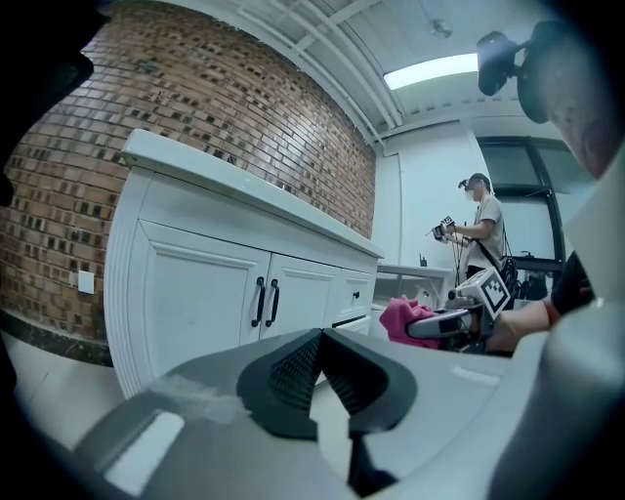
(1) Estimate depth: the surface at column 194, row 256. Roughly is fine.
Solution: roughly 9 inches
(2) How far from the camera would you say the surface at column 386, row 265 is? Roughly is fine.
Solution: roughly 40 inches
(3) From the camera's point of view, which is nearer: the surface at column 322, row 309 or the surface at column 345, row 252?
Solution: the surface at column 322, row 309
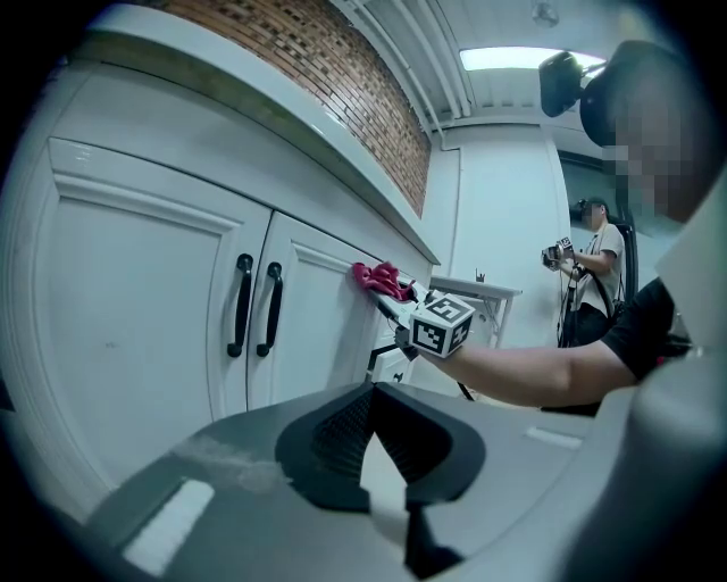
(4) Estimate depth: the surface at column 280, row 357. Roughly is fine.
Solution: roughly 9 inches
(5) How far from the camera would you say the surface at column 280, row 242 is? Roughly is fine.
Solution: roughly 8 inches
(6) From the camera's point of view, which is nearer: the surface at column 432, row 216 or the surface at column 357, row 307?
Solution: the surface at column 357, row 307
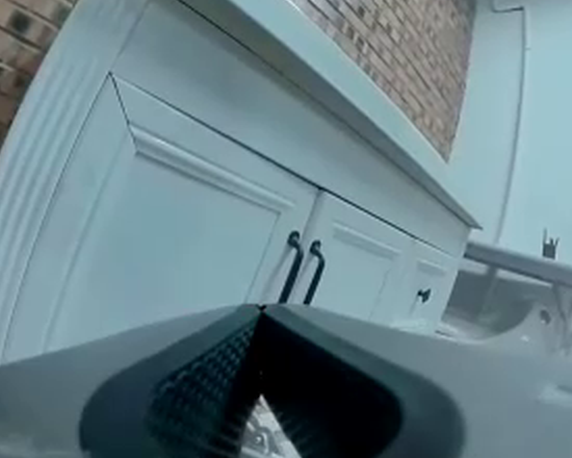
(7) Estimate depth: the surface at column 34, row 186. Roughly is fine.
Solution: roughly 8 inches
(8) How far from the camera would you say the surface at column 362, row 182 is? Roughly is fine.
Solution: roughly 18 inches
(9) From the camera's point of view, which is nearer: the surface at column 429, row 240 or the surface at column 414, row 61?
Solution: the surface at column 429, row 240
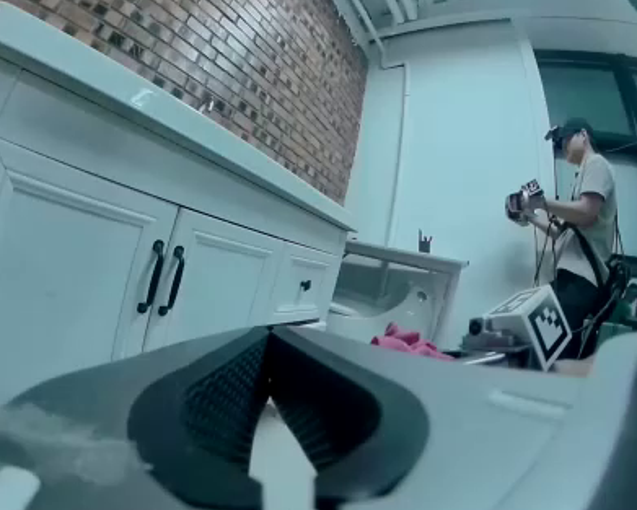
(10) Estimate depth: the surface at column 448, row 18. Roughly is fine.
Solution: roughly 57 inches
(11) How far from the camera would you say the surface at column 426, row 230 is? Roughly is fine.
Solution: roughly 64 inches
